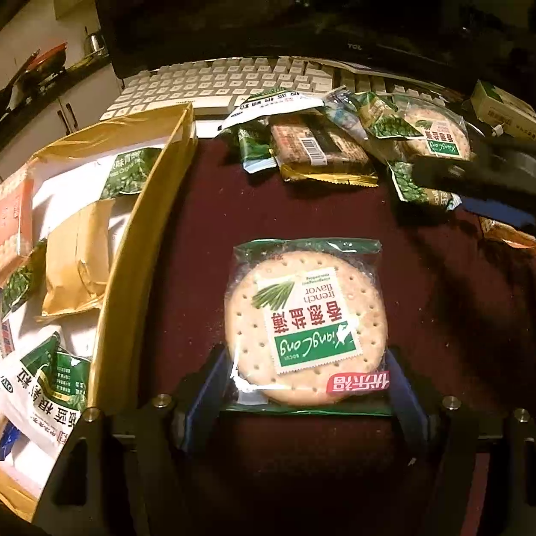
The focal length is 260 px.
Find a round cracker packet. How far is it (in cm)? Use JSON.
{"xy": [304, 304], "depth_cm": 10.7}
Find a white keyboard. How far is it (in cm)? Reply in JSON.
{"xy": [216, 85], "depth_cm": 21.2}
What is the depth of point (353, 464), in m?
0.096
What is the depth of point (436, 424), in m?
0.064
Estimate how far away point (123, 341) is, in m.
0.090
